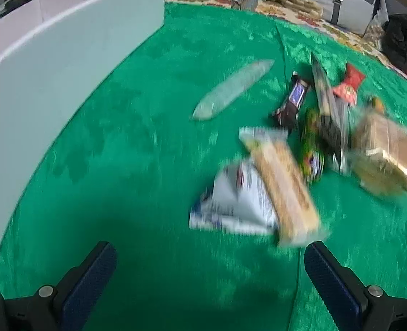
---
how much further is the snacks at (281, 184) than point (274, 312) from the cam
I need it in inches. The gap is 1.4 inches.
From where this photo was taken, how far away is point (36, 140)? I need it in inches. The camera is 5.7 inches from point (36, 140).
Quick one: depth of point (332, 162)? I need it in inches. That's 6.9 inches.
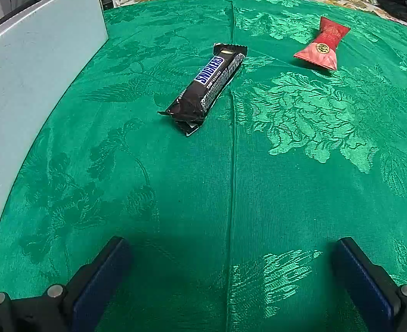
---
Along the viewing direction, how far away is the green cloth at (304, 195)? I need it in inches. I'd say 4.9 inches.
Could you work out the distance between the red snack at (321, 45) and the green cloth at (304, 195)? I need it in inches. About 6.5 inches.
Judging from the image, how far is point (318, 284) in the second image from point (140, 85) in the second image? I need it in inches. 8.1 inches or so.
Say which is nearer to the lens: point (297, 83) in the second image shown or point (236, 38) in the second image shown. Point (297, 83) in the second image shown.
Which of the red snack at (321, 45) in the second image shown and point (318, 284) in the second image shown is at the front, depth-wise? Point (318, 284) in the second image shown is closest.
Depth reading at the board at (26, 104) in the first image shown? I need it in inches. It's 4.8 inches away.
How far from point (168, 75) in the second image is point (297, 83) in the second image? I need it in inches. approx 4.6 inches
